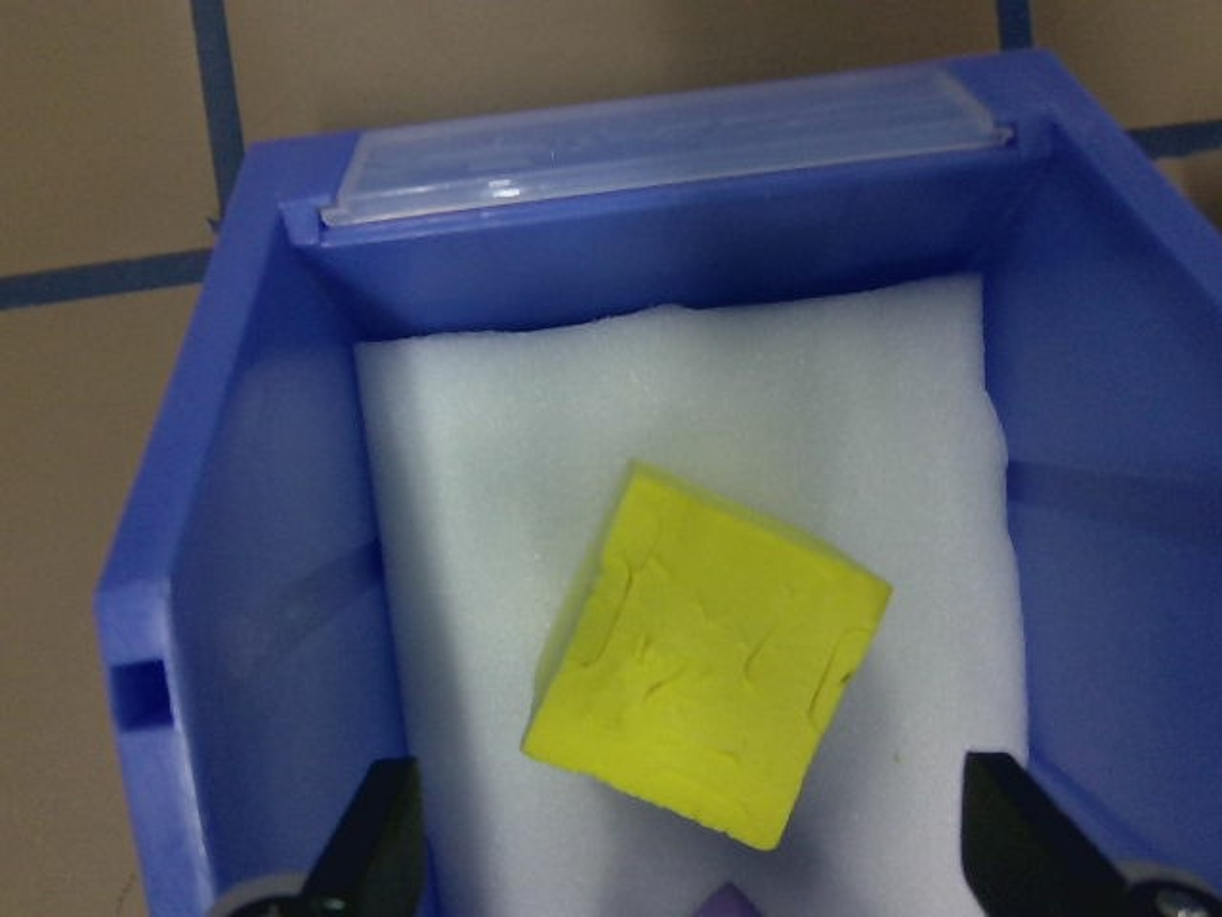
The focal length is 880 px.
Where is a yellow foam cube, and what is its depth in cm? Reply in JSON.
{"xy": [707, 679], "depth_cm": 18.2}
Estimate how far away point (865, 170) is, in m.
0.20
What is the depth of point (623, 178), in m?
0.20
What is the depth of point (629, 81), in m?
0.26
